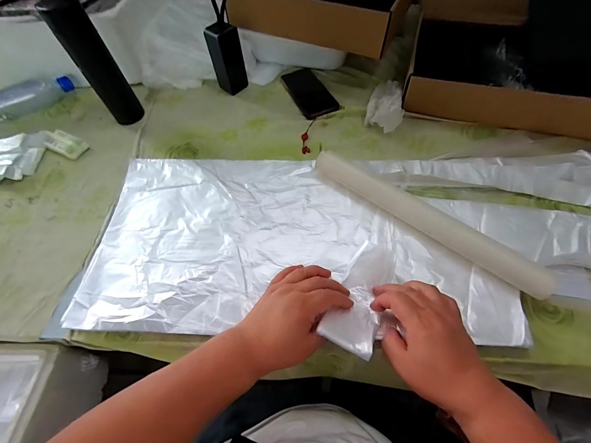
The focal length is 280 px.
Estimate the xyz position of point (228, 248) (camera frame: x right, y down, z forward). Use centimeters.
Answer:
(-10.3, 4.1, 43.1)

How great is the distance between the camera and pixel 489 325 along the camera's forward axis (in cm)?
34.9

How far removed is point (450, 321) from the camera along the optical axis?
1.026 ft

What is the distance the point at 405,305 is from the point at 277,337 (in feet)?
0.487

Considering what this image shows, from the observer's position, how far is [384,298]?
1.116 feet

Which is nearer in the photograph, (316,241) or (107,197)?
(316,241)

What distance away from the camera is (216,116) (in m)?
0.604

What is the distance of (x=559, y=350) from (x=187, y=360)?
17.28 inches

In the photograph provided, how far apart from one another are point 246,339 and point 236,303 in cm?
8.9

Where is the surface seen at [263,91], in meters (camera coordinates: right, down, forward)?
(-0.076, -0.305, 0.656)

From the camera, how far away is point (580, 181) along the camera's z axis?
0.462 meters

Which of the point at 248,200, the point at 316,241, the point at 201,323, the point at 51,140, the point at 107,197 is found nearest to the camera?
the point at 201,323

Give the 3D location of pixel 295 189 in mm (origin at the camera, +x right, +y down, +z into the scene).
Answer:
(0, -56, 485)

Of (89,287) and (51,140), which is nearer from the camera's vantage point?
(89,287)

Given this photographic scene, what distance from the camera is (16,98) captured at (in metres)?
0.668

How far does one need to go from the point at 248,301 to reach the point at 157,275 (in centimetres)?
14.7

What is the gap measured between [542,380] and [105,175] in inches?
34.97

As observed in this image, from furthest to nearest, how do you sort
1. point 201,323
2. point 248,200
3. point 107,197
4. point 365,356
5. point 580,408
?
point 580,408
point 107,197
point 248,200
point 201,323
point 365,356

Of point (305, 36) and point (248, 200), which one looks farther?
point (305, 36)

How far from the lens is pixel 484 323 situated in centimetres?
35.0

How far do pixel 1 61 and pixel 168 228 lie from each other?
723 mm

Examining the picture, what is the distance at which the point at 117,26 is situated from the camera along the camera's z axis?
1.882 feet

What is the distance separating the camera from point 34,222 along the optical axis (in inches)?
19.79
